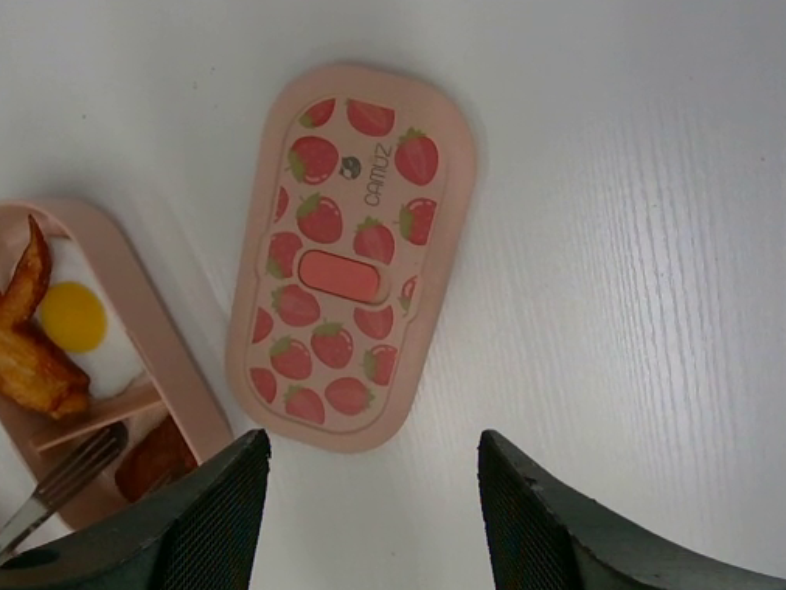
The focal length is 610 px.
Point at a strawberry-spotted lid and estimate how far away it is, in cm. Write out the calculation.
Position in the image: (368, 162)
Edge pixels: (298, 439), (389, 74)
Size in pixels = √((389 − 298)² + (439 − 74)²) = 376 px
Physical size ≈ 18.7 cm
Depth = focal length × physical size / size in pixels = 610 × 18.7 / 376 = 30.3 cm
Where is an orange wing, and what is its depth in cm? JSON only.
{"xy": [16, 357], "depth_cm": 32.4}
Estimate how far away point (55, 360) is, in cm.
33.3
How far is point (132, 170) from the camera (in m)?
0.313
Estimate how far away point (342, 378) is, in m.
0.315
